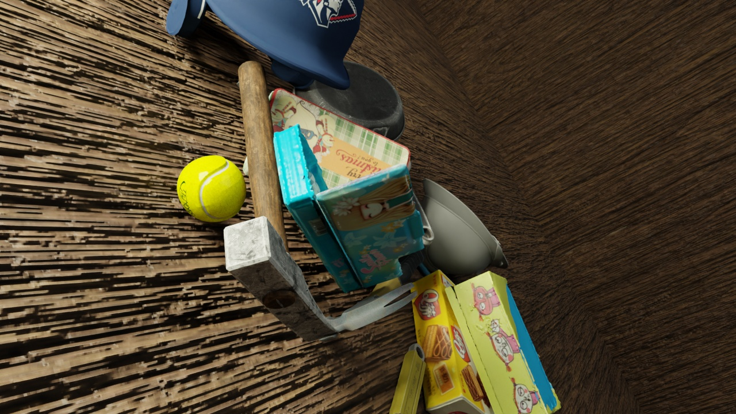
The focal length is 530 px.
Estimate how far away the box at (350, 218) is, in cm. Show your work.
Edges: (298, 126), (343, 291)
True size across the view ≈ 19.0 cm
Apparent size = sqrt((343 - 298)^2 + (291 - 126)^2) = 171 px
Depth = focal length * true size / apparent size = 530 * 19.0 / 171 = 58.9 cm
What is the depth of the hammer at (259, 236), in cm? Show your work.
Edges: (241, 63), (317, 339)
True size across the view ≈ 30.7 cm
Apparent size = sqrt((317 - 241)^2 + (339 - 63)^2) = 286 px
Depth = focal length * true size / apparent size = 530 * 30.7 / 286 = 56.9 cm
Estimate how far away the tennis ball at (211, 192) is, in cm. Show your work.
Edges: (176, 188), (245, 188)
True size across the view ≈ 6.8 cm
Apparent size = 245 - 176 = 69 px
Depth = focal length * true size / apparent size = 530 * 6.8 / 69 = 52.2 cm
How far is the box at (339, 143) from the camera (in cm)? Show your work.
Edges: (268, 100), (409, 166)
True size across the view ≈ 20.0 cm
Apparent size = sqrt((409 - 268)^2 + (166 - 100)^2) = 156 px
Depth = focal length * true size / apparent size = 530 * 20.0 / 156 = 67.9 cm
